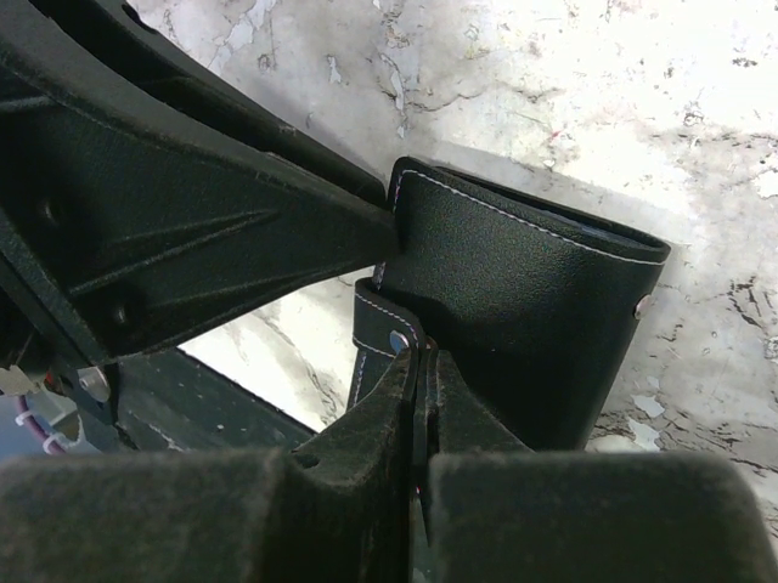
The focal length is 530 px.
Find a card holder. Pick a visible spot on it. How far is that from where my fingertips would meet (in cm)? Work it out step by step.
Where the fingertips would meet: at (424, 360), depth ≈ 14.9 cm
Card holder: at (525, 292), depth ≈ 13.7 cm
Forward = object depth - fingertip depth = 13.7 - 14.9 = -1.2 cm
Right of the fingertips ≈ 2.7 cm
Down from the fingertips ≈ -1.9 cm
Total distance = √(forward² + right² + down²) = √((-1.2)² + 2.7² + (-1.9)²) = 3.5 cm
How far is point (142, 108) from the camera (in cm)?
10.8
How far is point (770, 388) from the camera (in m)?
0.133
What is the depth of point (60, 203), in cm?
11.2
